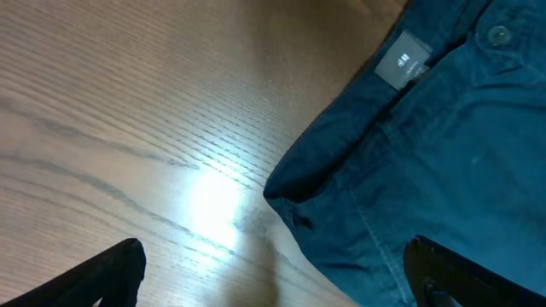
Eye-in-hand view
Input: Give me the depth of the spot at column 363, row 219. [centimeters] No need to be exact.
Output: ~27 cm
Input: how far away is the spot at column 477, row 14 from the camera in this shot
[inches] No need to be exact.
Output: ~9 in
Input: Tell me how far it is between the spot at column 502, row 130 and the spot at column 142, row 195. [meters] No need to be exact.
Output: ~0.34 m
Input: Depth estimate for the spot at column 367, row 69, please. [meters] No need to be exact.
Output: ~0.24 m
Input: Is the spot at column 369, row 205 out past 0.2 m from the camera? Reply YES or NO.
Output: YES
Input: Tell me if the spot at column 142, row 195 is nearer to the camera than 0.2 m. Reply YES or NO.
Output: NO
